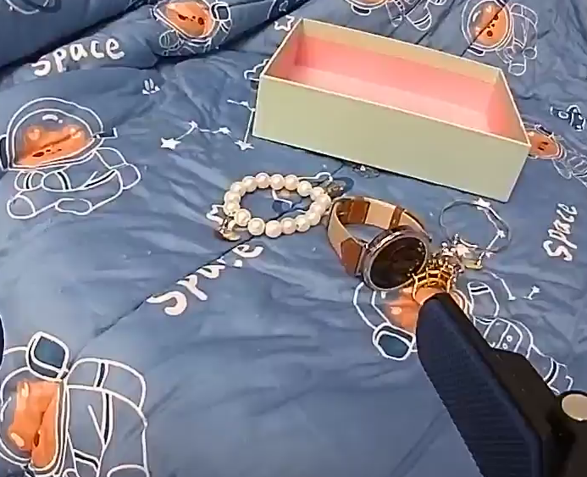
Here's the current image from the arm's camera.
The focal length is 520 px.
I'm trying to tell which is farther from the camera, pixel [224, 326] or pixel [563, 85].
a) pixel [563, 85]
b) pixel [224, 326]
a
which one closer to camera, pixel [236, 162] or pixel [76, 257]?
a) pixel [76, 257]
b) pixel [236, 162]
a
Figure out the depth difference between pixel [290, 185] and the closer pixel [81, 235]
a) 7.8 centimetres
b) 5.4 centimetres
a
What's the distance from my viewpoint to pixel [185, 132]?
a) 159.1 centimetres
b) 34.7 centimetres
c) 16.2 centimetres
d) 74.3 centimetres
b
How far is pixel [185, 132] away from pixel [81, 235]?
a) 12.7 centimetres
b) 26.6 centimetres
a
